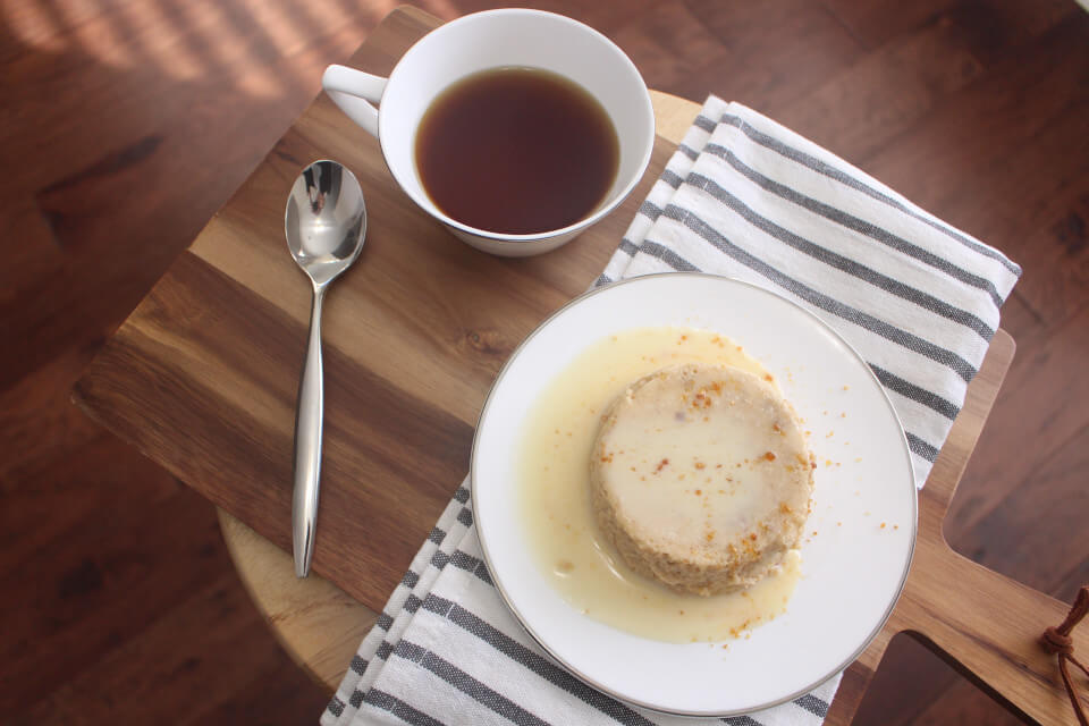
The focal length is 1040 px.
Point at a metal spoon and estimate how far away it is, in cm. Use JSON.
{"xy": [321, 260], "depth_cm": 40.7}
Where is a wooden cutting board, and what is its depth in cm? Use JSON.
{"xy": [376, 352], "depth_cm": 40.2}
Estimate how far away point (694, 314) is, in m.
0.380
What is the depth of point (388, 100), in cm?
37.7
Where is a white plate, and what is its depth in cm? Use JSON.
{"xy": [840, 504], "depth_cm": 36.3}
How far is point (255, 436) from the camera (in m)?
0.394
